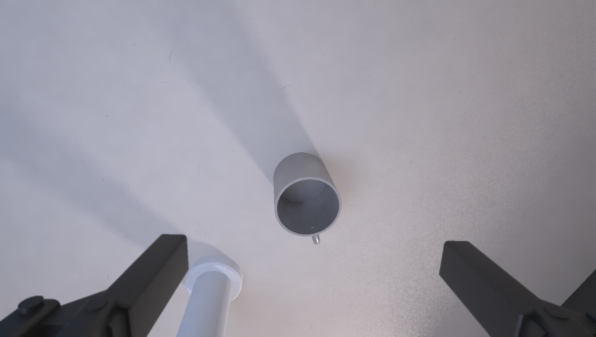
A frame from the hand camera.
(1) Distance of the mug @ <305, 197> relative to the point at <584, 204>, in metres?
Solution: Roughly 0.490 metres.
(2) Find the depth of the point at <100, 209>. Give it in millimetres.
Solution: About 417 millimetres.
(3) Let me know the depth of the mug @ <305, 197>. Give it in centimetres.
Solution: Somewhere near 43.6 centimetres.
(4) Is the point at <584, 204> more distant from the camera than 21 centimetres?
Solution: Yes
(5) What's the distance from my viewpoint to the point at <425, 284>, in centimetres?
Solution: I'd estimate 53.0 centimetres.
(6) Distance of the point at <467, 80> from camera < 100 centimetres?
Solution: Yes
